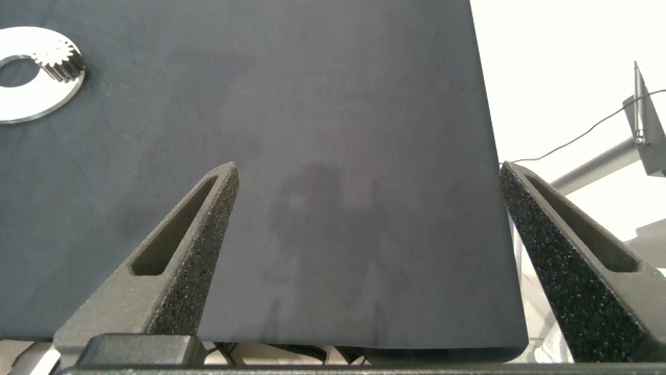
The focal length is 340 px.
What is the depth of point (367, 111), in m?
0.446
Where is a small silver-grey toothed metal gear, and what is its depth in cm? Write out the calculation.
Pixel: (58, 58)
Opposite edges: (48, 72), (73, 47)
Apparent size = sqrt((73 - 48)^2 + (72 - 47)^2) = 35 px
Actual size ≈ 4.0 cm
Depth = focal length * actual size / apparent size = 340 * 4.0 / 35 = 38.9 cm
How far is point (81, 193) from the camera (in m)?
0.362
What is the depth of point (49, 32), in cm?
41.3
